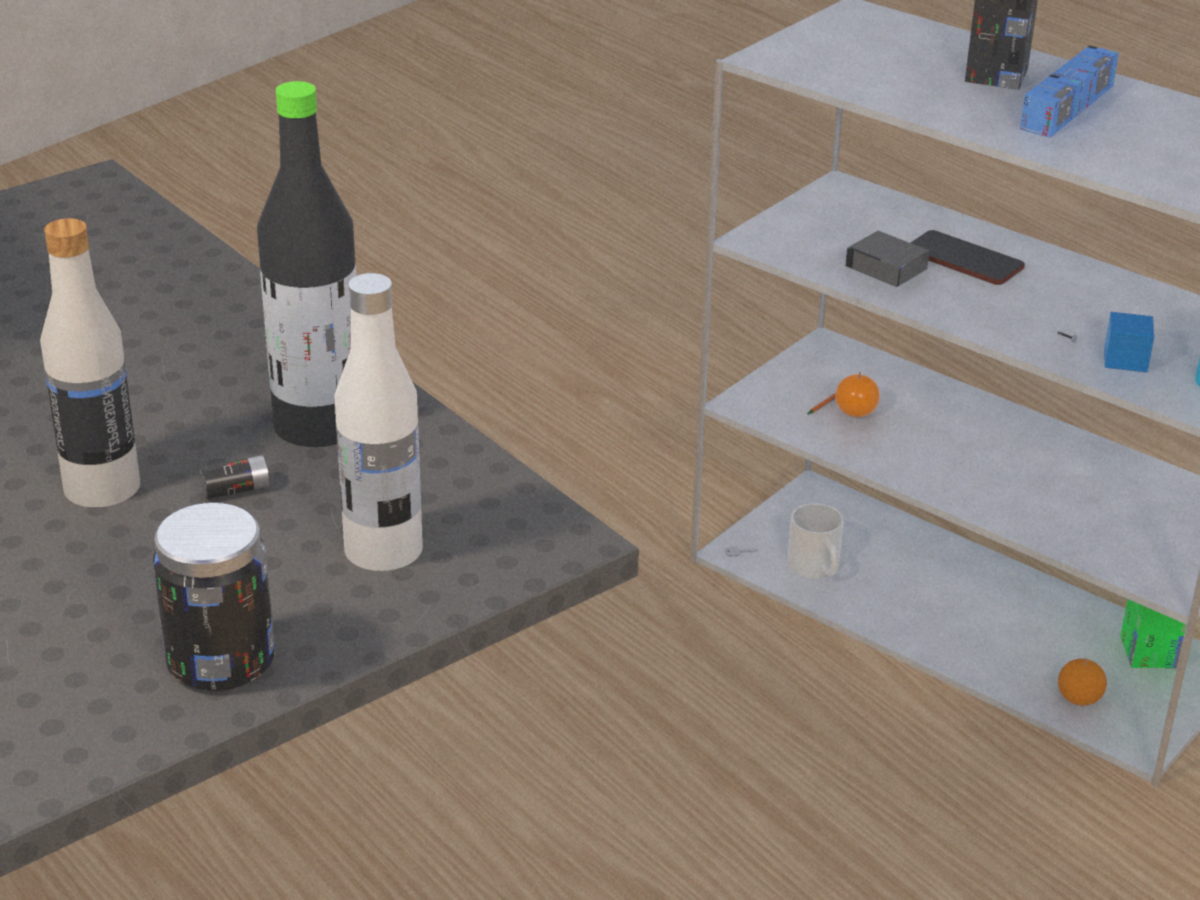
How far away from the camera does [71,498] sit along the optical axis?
1606mm

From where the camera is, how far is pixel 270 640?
1428 millimetres

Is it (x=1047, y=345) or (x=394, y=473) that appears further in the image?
(x=1047, y=345)

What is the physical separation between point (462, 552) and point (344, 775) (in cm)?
118.3

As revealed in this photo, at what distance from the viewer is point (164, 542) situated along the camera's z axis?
137.2 centimetres

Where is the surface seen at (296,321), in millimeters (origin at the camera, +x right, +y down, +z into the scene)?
(-241, -102, 1614)

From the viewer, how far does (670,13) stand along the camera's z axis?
194.55 inches

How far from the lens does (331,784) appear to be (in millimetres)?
2653

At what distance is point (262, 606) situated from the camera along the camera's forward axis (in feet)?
4.60

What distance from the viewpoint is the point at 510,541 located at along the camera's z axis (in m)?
1.57

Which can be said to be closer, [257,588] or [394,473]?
[257,588]

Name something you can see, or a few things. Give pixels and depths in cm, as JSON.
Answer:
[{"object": "jar", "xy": [213, 596], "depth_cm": 136.7}]

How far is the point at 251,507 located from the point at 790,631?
1.46 meters

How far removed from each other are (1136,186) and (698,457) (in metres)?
0.84

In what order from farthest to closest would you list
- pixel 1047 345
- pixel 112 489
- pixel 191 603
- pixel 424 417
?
pixel 1047 345 > pixel 424 417 > pixel 112 489 > pixel 191 603

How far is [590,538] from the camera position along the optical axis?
1579mm

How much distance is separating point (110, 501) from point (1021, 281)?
1475 millimetres

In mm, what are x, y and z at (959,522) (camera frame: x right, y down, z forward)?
(479, 97, 2706)
